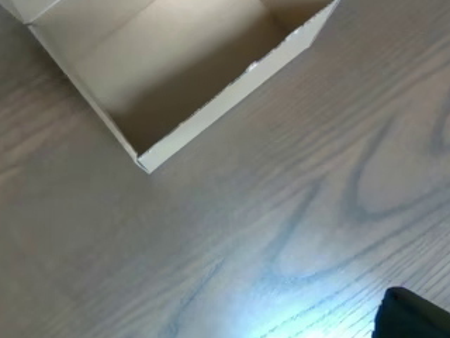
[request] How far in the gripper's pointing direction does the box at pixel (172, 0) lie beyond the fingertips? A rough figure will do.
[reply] The approach-axis offset between the TCP and the box at pixel (172, 0) is 15 in.
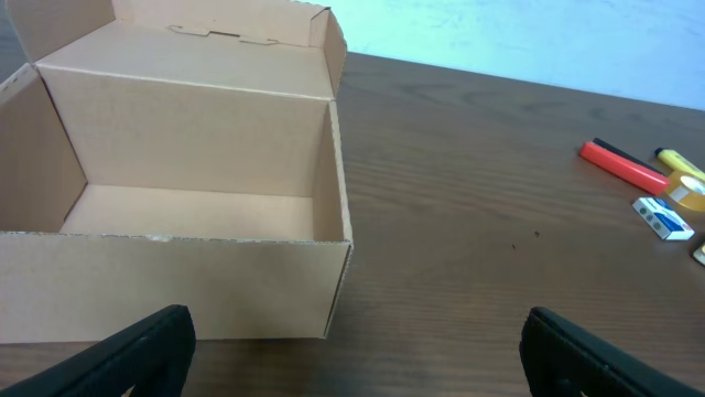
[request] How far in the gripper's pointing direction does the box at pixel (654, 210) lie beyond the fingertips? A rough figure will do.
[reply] The approach-axis offset between the TCP and the box at pixel (654, 210) is 11 in.
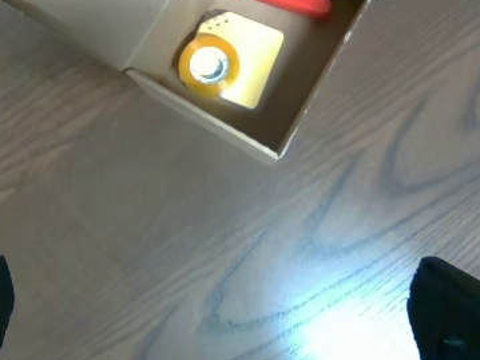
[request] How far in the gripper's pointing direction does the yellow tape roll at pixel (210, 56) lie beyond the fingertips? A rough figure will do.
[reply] The approach-axis offset between the TCP and the yellow tape roll at pixel (210, 56) is 13 in.
